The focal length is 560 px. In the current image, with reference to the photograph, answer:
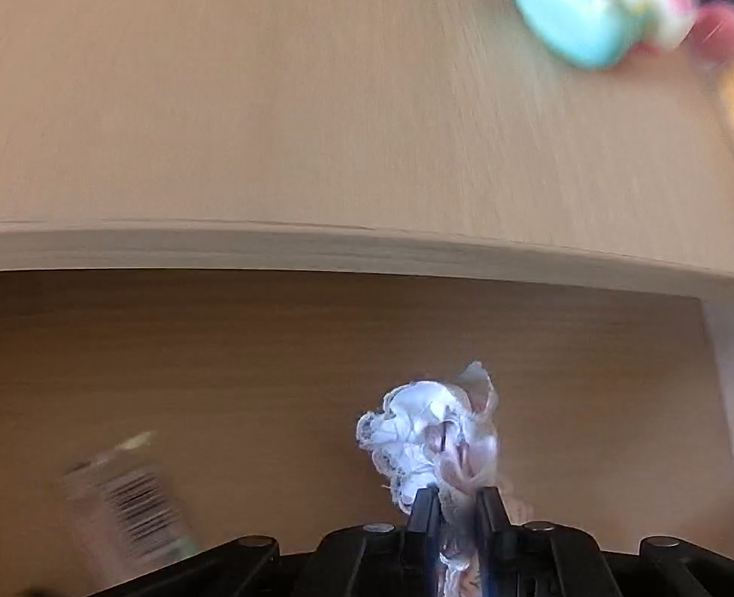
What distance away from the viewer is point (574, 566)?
0.077 metres

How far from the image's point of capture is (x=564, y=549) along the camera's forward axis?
8.4 cm

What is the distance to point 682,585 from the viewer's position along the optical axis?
0.065 meters

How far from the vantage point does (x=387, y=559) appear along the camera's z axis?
93 millimetres

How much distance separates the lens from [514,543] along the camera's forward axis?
0.318 feet

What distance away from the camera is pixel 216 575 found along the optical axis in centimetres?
8.1

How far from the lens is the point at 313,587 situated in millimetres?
76

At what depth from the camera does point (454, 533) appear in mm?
122

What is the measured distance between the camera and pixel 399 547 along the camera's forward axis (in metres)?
0.096
